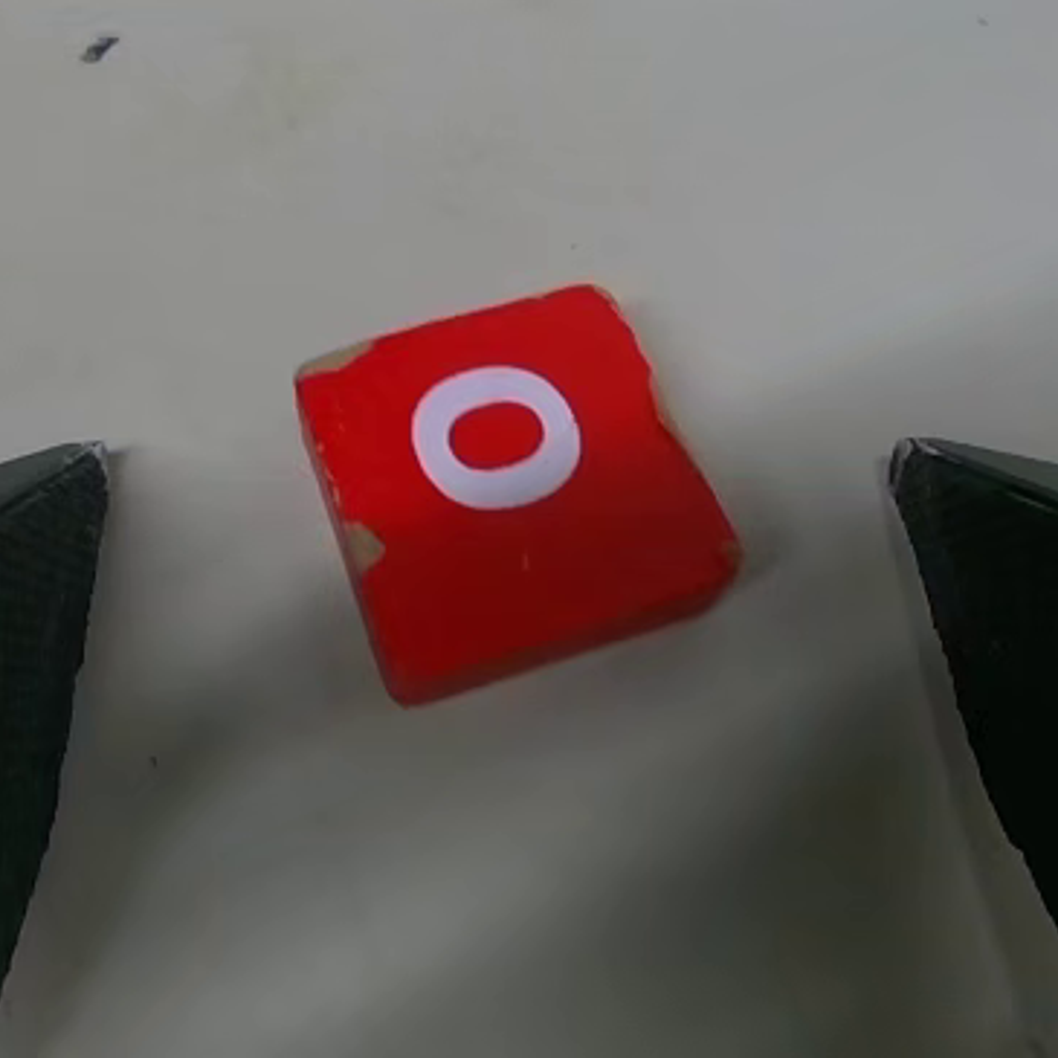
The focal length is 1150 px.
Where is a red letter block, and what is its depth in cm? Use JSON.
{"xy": [529, 520], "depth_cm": 9.5}
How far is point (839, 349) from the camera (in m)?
0.113
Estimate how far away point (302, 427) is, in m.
0.105
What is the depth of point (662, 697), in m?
0.096
